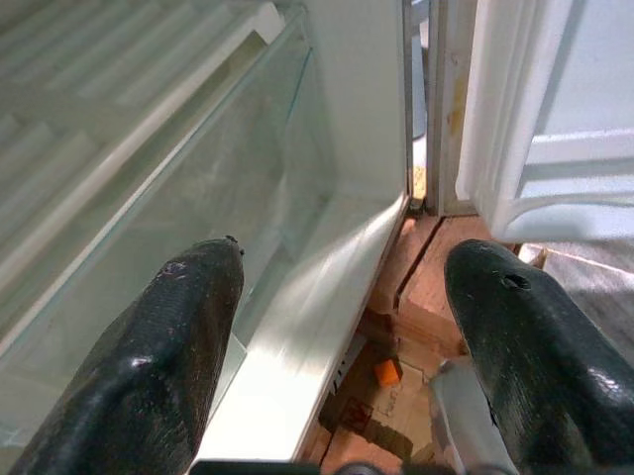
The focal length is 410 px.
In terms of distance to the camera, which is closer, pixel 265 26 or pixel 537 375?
pixel 537 375

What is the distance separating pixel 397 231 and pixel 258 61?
0.828 feet

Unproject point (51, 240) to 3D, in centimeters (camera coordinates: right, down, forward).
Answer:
(-12.6, 0.2, 18.9)

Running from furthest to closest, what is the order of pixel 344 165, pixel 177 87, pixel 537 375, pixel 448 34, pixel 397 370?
pixel 397 370 > pixel 344 165 > pixel 448 34 > pixel 177 87 > pixel 537 375

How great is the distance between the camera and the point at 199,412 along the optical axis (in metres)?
0.07

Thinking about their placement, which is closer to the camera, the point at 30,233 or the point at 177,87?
the point at 30,233

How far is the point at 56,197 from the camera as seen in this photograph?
0.612 ft

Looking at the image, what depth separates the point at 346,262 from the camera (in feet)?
1.39

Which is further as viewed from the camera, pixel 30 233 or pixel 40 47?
pixel 40 47

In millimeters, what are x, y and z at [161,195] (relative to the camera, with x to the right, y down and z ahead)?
(-94, -25, 242)

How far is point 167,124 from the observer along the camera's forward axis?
23.2cm

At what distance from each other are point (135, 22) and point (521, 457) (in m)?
0.31

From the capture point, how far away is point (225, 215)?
1.044 feet

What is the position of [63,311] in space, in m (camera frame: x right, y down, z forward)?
(-0.129, 0.038, 0.204)

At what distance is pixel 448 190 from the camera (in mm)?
450

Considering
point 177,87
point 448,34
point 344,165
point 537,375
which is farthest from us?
point 344,165

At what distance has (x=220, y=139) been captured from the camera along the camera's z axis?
0.28m

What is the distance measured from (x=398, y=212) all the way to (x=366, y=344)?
24.4cm

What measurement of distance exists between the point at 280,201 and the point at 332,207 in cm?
9.8

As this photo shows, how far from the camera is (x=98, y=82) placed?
23.3cm

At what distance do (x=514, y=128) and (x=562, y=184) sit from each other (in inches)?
2.72

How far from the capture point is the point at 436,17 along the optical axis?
0.988 feet

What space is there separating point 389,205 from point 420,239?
62mm
